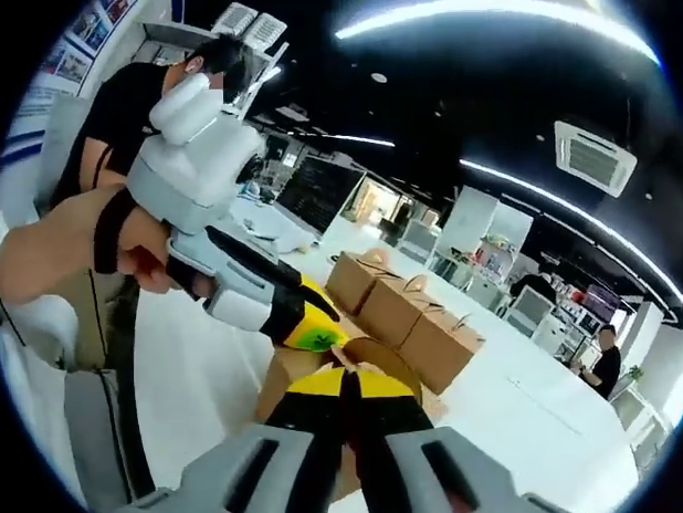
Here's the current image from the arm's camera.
Question: What's the z-distance of the spot at (511,347) from the camera?
1) 561 mm
2) 1010 mm
Answer: 1

Question: How far is the spot at (239,360) from me, looking through this camera?
1) 119 mm
2) 344 mm
3) 203 mm
Answer: 3

Question: Distance of the spot at (335,87) from camera < 2000 mm?
1) No
2) Yes
Answer: 1

Question: Distance, the spot at (335,87) to the spot at (338,353)?
1) 4375 mm
2) 986 mm
3) 468 mm
4) 2077 mm
Answer: 1

Question: I want to know how far the spot at (338,353) is from the camera.
1) 156 mm
2) 221 mm
Answer: 1

Question: Looking at this photo, what's the depth of the spot at (242,221)?
1) 319 mm
2) 563 mm
Answer: 2

